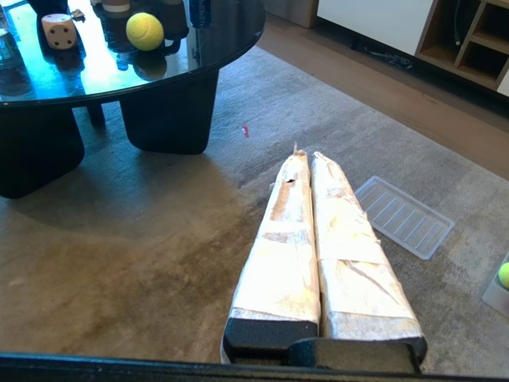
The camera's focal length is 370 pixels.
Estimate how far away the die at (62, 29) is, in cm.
62.1
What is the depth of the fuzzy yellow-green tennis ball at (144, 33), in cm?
65.0
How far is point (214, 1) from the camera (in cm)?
94.8
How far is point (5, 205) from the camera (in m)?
0.935
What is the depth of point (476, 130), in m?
1.424
